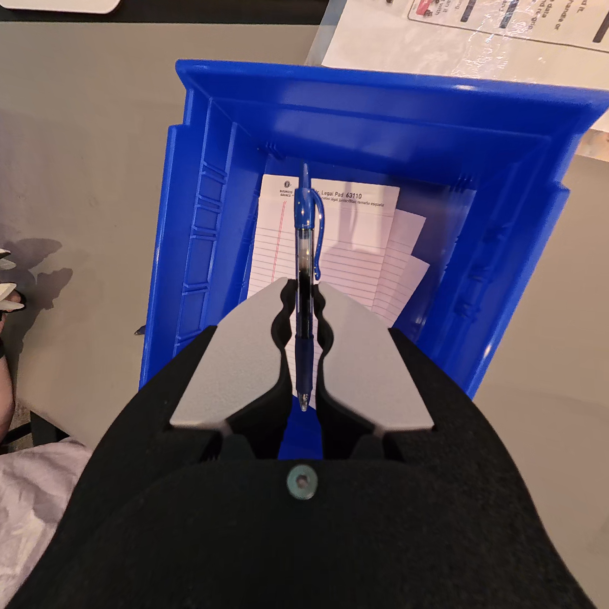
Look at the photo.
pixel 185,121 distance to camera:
16.6 cm.
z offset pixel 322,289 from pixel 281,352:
3.6 cm.
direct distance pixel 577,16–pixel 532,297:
18.5 cm.
